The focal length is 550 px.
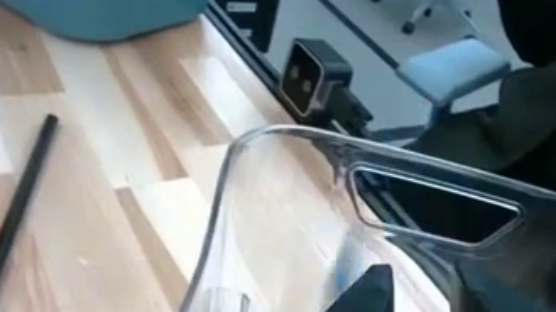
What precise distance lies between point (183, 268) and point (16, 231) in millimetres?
80

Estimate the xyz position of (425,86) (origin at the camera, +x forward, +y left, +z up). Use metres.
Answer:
(0.816, -0.224, 0.106)

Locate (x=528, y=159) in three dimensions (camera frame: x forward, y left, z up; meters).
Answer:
(0.684, -0.331, -0.003)

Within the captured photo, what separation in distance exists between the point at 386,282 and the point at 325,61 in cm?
30.8

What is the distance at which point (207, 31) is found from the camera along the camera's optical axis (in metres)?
0.506

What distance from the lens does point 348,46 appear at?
2.737 metres

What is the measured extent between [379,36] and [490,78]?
6.850 ft

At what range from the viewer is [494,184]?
0.721 feet

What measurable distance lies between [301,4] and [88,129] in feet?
9.255

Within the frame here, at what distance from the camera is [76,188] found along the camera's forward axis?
321mm

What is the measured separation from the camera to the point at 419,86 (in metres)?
0.818

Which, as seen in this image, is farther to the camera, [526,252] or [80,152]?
[80,152]

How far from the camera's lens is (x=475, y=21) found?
3.425 m

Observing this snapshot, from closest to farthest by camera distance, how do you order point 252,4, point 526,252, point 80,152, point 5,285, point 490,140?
point 526,252, point 5,285, point 80,152, point 490,140, point 252,4

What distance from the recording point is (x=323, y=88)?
390 mm

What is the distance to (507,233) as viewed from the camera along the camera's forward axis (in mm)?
226

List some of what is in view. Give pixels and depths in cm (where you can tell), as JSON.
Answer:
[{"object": "dark pencil", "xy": [0, 253], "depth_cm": 27.2}, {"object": "clear tray", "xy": [413, 211]}]

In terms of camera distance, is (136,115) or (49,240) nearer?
(49,240)
